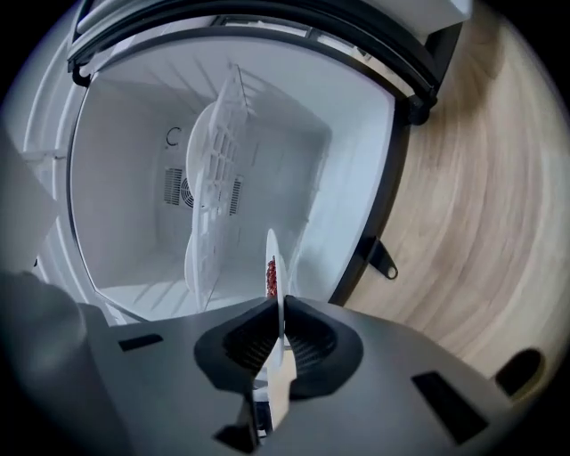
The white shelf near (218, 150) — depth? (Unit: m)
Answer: Roughly 0.149 meters.
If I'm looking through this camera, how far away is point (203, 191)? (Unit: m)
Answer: The camera is 0.138 meters from point (203, 191).
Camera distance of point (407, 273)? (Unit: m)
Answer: Approximately 0.109 meters.
